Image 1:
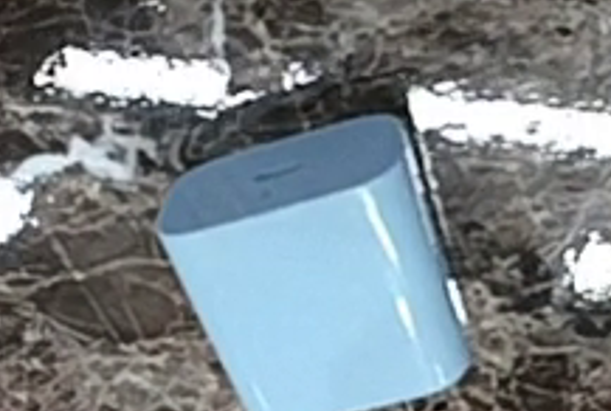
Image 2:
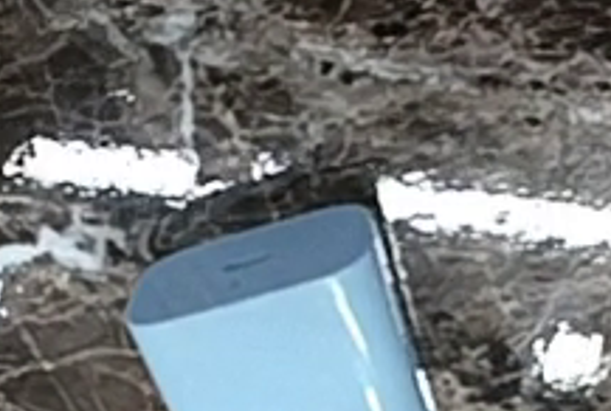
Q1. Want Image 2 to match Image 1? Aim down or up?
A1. Down.

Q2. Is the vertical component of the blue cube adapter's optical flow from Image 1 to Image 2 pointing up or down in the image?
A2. Down.

